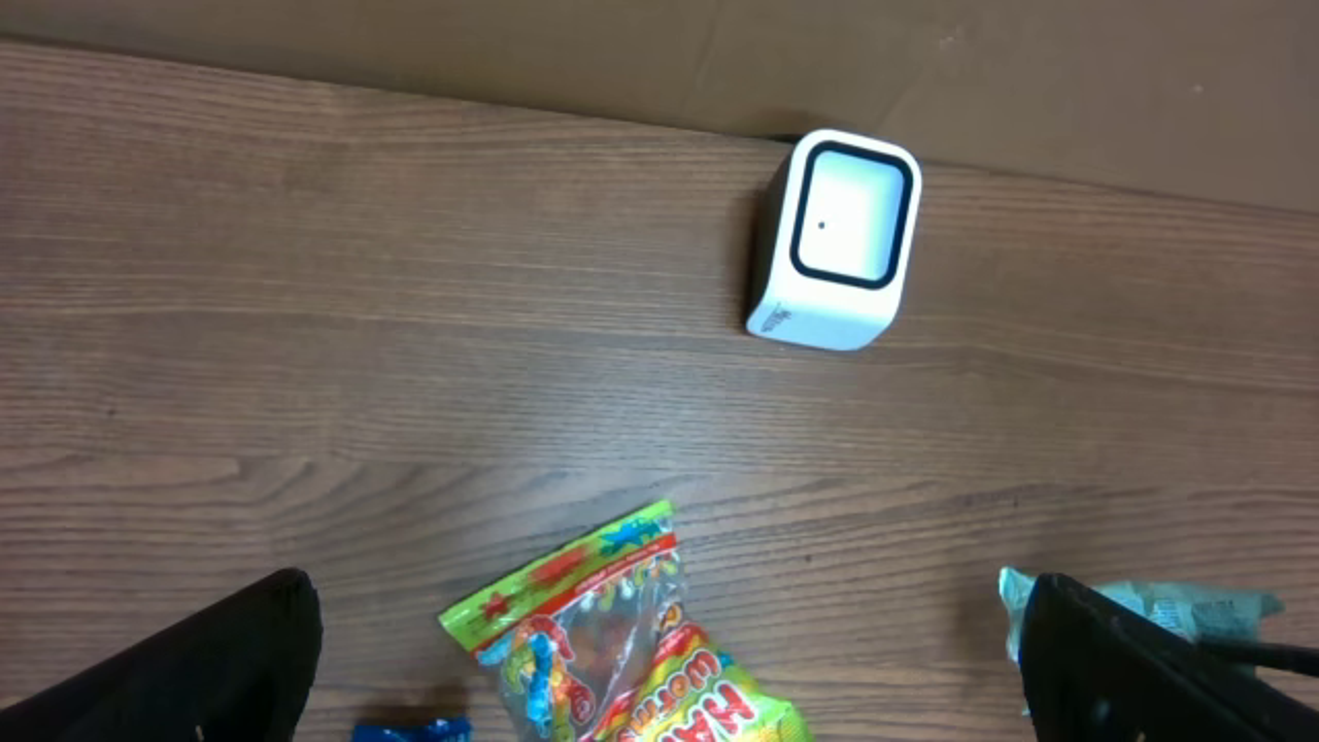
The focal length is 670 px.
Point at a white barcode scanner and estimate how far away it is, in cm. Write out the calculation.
Position in the image: (846, 186)
Opposite edges: (813, 345), (853, 134)
Size in pixels = √((853 − 813)² + (345 − 134)²) = 215 px
Real size ≈ 13.6 cm
Distance = focal length × real size ÷ size in pixels = 670 × 13.6 ÷ 215 = 42.4 cm
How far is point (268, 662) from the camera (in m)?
0.078
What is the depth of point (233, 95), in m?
0.432
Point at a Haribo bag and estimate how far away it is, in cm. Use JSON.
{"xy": [615, 672], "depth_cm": 35.6}
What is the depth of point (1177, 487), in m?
0.510
